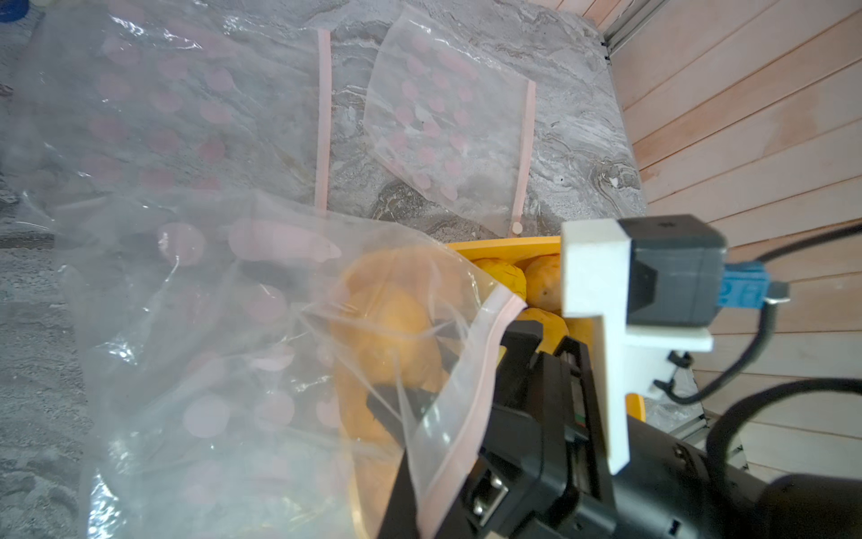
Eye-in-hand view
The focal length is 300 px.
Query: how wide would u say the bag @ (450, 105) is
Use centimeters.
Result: About 24.2cm
